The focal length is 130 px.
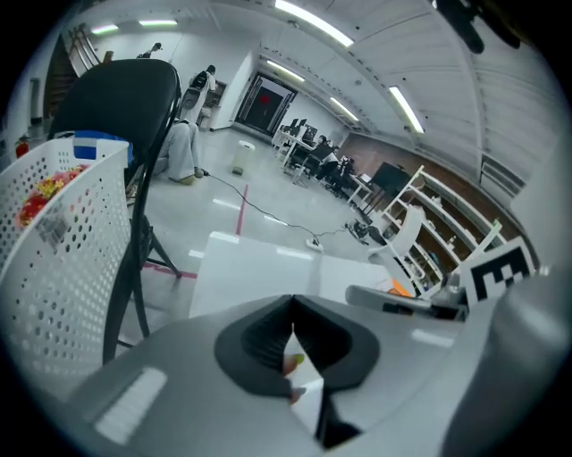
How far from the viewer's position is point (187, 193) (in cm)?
94.3

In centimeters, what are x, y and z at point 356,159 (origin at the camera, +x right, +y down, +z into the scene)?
(261.0, -273.3, 467.8)

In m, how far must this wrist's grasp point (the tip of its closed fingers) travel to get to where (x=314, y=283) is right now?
0.294

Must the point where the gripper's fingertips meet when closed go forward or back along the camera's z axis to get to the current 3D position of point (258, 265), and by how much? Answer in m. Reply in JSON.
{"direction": "forward", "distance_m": 0.216}

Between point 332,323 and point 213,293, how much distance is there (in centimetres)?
24.3

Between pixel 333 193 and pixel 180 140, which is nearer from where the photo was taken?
pixel 180 140

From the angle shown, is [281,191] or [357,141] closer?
[281,191]

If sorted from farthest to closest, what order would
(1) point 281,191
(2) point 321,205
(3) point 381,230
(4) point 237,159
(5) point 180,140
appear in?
(3) point 381,230, (2) point 321,205, (1) point 281,191, (4) point 237,159, (5) point 180,140

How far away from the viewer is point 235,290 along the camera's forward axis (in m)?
0.251

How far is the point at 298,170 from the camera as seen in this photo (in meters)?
3.652

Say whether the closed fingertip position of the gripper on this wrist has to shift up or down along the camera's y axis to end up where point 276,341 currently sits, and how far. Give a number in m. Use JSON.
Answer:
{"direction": "down", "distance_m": 0.024}

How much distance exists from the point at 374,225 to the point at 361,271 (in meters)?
3.260

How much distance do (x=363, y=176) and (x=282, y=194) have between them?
143.56 inches

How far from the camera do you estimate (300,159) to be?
7.837 feet

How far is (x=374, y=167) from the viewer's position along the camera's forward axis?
13.048 ft

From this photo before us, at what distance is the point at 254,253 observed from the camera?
13.67 inches

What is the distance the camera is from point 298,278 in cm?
36.1

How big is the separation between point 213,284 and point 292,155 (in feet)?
8.796

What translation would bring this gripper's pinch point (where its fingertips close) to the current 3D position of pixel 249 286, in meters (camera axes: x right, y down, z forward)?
(-0.096, 0.073, 0.165)

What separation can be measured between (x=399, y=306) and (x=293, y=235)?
3.920 ft

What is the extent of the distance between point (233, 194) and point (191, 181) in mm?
414

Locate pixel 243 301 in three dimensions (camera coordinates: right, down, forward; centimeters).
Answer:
(-9.3, 14.7, 24.4)

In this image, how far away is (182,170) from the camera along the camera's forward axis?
900 millimetres

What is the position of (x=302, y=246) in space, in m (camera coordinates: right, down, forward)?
(0.114, 0.169, 1.217)

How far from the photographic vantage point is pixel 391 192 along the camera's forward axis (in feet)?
9.867

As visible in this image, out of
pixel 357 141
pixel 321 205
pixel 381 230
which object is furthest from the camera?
pixel 357 141
